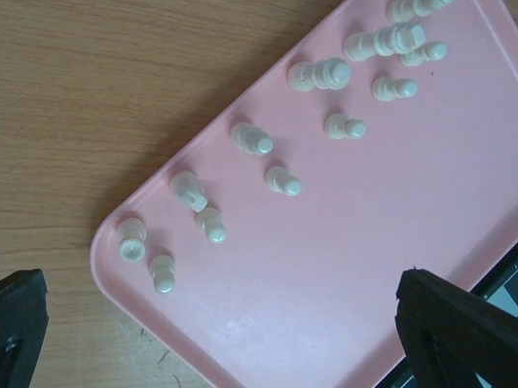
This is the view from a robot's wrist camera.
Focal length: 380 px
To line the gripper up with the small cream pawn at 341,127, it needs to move 0.072 m right.
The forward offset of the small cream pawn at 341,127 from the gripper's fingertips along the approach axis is 0.145 m.
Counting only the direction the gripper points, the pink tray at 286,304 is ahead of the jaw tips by 0.119 m.
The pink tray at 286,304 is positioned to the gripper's right.
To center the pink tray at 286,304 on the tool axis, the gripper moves 0.044 m right and 0.127 m down.
